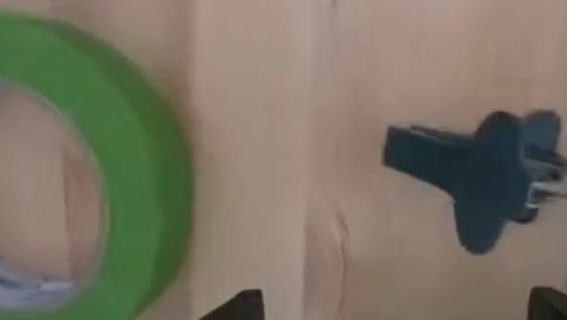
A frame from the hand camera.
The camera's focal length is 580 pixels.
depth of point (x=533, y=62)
approx. 6.9 inches
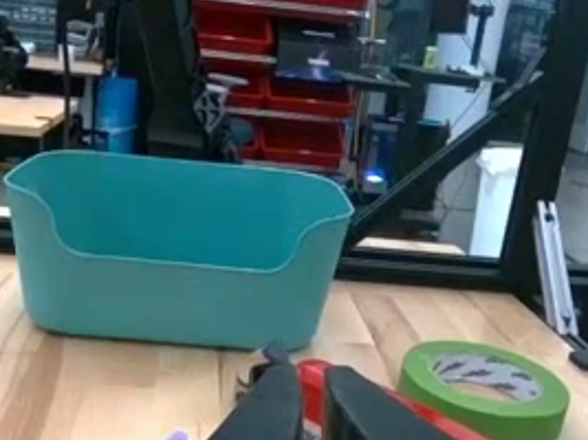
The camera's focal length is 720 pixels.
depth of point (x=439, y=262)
approx. 32.2 inches
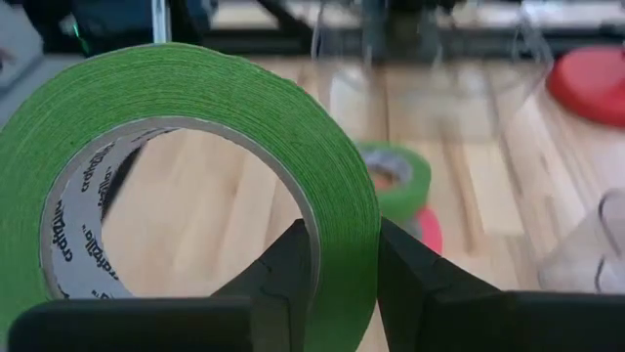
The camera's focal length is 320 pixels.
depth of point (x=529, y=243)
approx. 12.6 inches
